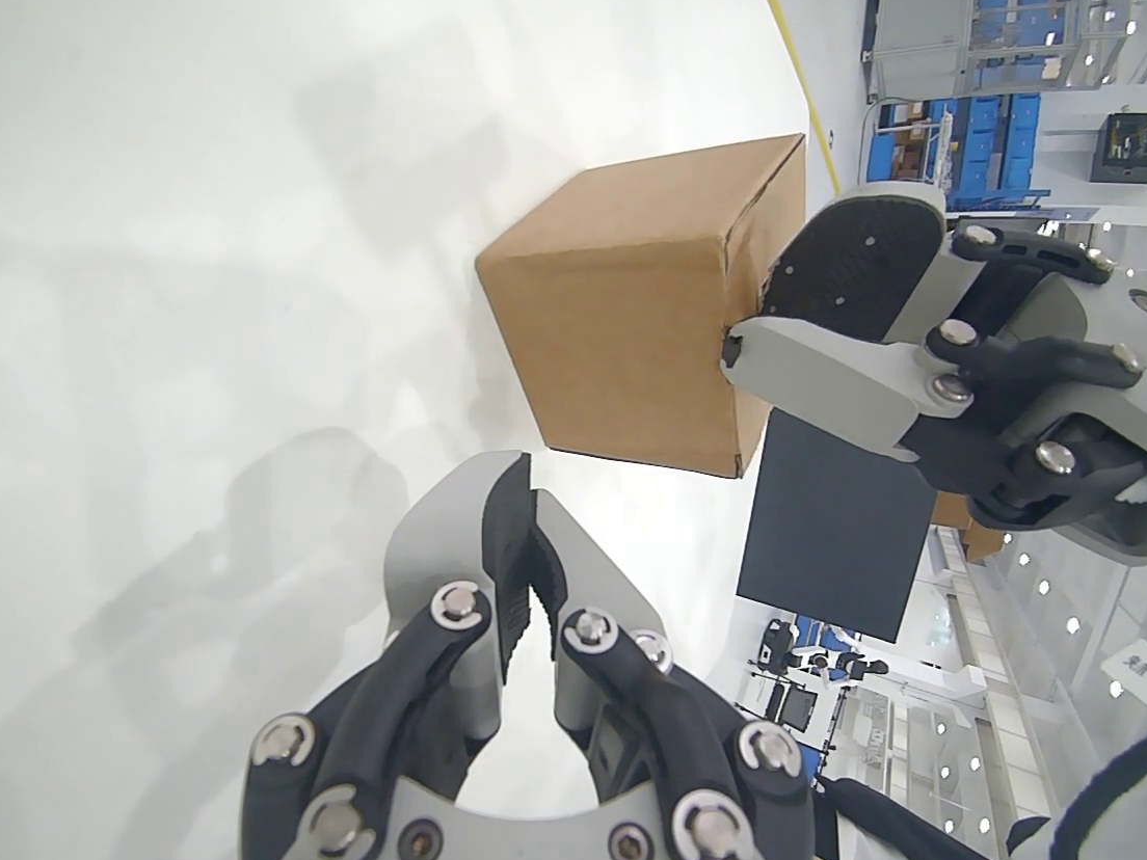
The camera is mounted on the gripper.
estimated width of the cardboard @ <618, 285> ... 8.6cm.
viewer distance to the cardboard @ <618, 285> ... 13.8cm.
